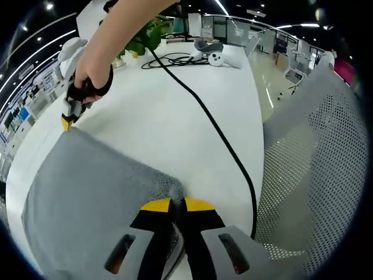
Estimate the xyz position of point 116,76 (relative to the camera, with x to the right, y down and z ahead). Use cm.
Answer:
(-29.6, -29.1, 43.9)

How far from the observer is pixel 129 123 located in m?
0.21

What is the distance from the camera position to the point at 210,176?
14.3cm

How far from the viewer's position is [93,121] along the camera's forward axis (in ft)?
0.77

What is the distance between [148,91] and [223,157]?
9.65 inches

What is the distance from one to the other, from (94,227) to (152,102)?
252 mm

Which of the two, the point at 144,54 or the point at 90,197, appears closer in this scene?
the point at 90,197

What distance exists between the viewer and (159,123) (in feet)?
0.68

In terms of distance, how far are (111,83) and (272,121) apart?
297 mm

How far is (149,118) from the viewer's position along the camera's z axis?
21.9 centimetres

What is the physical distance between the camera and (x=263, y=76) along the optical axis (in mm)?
2389

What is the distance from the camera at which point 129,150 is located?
17.4 centimetres

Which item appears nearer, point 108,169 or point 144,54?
point 108,169

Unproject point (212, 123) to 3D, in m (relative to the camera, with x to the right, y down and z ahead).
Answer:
(0.051, -0.031, 0.200)

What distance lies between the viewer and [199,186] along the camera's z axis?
0.14m

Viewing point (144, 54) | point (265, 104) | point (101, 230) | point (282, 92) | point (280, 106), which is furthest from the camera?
point (282, 92)

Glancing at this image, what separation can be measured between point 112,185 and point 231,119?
210 mm
